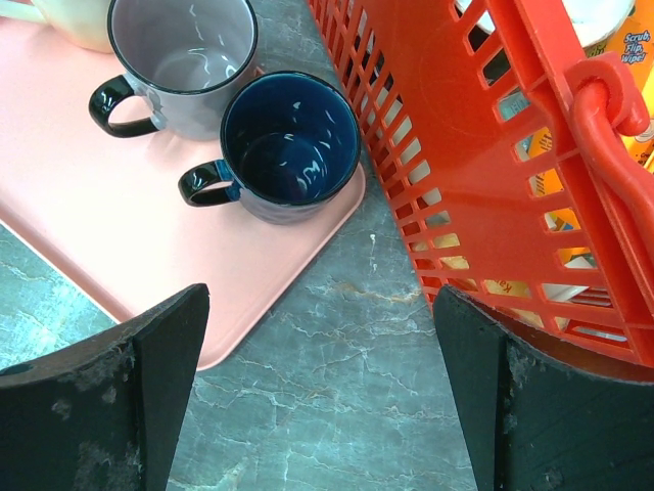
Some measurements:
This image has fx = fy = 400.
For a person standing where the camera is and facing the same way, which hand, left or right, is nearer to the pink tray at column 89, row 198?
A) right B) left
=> B) left
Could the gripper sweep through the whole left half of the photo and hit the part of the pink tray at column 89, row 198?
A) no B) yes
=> B) yes
